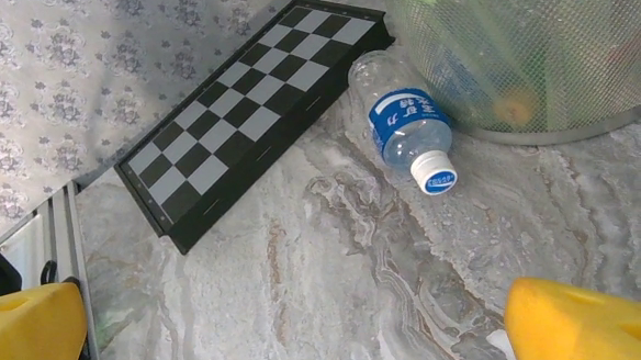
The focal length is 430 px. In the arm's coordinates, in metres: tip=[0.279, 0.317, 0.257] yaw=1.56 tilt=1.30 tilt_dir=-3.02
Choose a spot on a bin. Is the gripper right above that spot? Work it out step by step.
Bin: pixel (553, 41)
Spot straight below the gripper: below the picture
Gap right in the picture ≈ 0.128 m
Gap up in the picture ≈ 0.193 m
Picture right, in the arm's axes = (cos(yaw), sin(yaw)) = (cos(1.56), sin(1.56)) = (0.011, 1.000)
Picture up, in the arm's axes = (-sin(yaw), cos(yaw)) = (-1.000, 0.011)
Move = gap right × picture right + gap up × picture up = 0.128 × (0.011, 1.000) + 0.193 × (-1.000, 0.011) = (-0.192, 0.130) m
Goal = tip + move = (0.279, 0.317) + (-0.192, 0.130) = (0.087, 0.447) m
Length of the move = √((-0.192)² + 0.130²) = 0.232 m
Lined up (within 0.02 m)? 0.232 ≥ 0.02, so no
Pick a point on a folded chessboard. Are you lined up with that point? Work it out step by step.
Folded chessboard: pixel (257, 112)
Spot straight below the gripper: below the picture
Gap right in the picture ≈ -0.131 m
Gap up in the picture ≈ 0.341 m
Picture right, in the arm's axes = (cos(yaw), sin(yaw)) = (cos(1.56), sin(1.56)) = (0.011, 1.000)
Picture up, in the arm's axes = (-sin(yaw), cos(yaw)) = (-1.000, 0.011)
Move = gap right × picture right + gap up × picture up = -0.131 × (0.011, 1.000) + 0.341 × (-1.000, 0.011) = (-0.342, -0.127) m
Goal = tip + move = (0.279, 0.317) + (-0.342, -0.127) = (-0.063, 0.190) m
Length of the move = √((-0.342)² + (-0.127)²) = 0.365 m
Lined up (within 0.02 m)? 0.365 ≥ 0.02, so no
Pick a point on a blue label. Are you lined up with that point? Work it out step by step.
Blue label: pixel (405, 123)
Spot straight below the gripper: below the picture
Gap right in the picture ≈ 0.024 m
Gap up in the picture ≈ 0.222 m
Picture right, in the arm's axes = (cos(yaw), sin(yaw)) = (cos(1.56), sin(1.56)) = (0.011, 1.000)
Picture up, in the arm's axes = (-sin(yaw), cos(yaw)) = (-1.000, 0.011)
Move = gap right × picture right + gap up × picture up = 0.024 × (0.011, 1.000) + 0.222 × (-1.000, 0.011) = (-0.222, 0.026) m
Goal = tip + move = (0.279, 0.317) + (-0.222, 0.026) = (0.057, 0.343) m
Length of the move = √((-0.222)² + 0.026²) = 0.224 m
Lined up (within 0.02 m)? 0.224 ≥ 0.02, so no
